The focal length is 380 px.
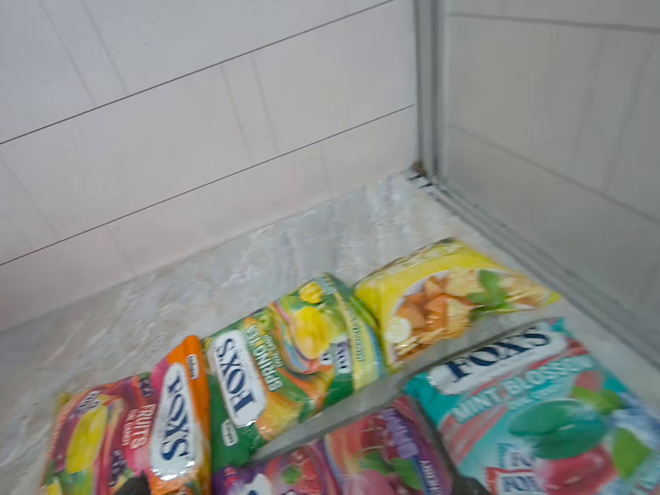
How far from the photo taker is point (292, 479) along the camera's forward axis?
230 millimetres

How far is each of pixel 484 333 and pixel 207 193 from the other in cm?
38.0

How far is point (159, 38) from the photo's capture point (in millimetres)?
410

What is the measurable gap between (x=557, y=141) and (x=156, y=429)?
0.43 metres

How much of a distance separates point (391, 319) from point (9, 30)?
44.5cm

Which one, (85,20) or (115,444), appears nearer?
(115,444)

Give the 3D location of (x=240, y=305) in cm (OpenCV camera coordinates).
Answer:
(-10.3, 6.3, 41.0)

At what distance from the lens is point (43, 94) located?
393 mm

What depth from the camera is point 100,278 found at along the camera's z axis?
503 mm

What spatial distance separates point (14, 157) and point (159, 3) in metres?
0.23

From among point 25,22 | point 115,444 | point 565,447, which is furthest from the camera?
point 25,22

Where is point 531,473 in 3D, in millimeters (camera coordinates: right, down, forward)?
(113, 121, 213)

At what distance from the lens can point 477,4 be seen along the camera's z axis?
1.437 ft

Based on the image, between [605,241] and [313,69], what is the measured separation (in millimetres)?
359

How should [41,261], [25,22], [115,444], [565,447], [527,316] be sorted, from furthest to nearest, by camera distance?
1. [41,261]
2. [25,22]
3. [527,316]
4. [115,444]
5. [565,447]

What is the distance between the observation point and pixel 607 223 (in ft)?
1.20

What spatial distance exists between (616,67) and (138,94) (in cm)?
45.0

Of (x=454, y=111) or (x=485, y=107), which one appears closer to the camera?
(x=485, y=107)

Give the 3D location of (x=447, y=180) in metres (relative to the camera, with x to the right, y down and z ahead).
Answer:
(0.172, -0.089, 0.593)

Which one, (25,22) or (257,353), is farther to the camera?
(25,22)

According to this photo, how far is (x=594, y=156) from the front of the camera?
1.184ft

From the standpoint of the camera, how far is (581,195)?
1.260ft

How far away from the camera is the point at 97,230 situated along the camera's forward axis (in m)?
0.47
